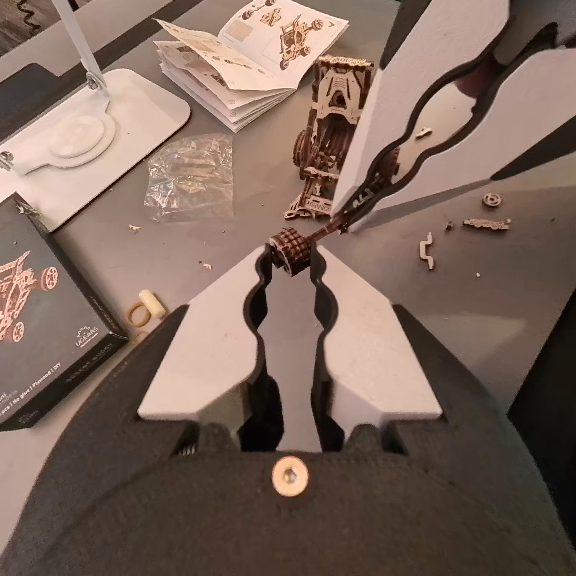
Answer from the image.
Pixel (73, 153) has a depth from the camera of 31.0 centimetres.
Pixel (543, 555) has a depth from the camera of 4.5 centimetres.
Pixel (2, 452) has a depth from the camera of 21.5 centimetres.
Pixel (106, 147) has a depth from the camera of 31.2 centimetres.
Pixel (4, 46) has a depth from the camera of 180.2 centimetres.
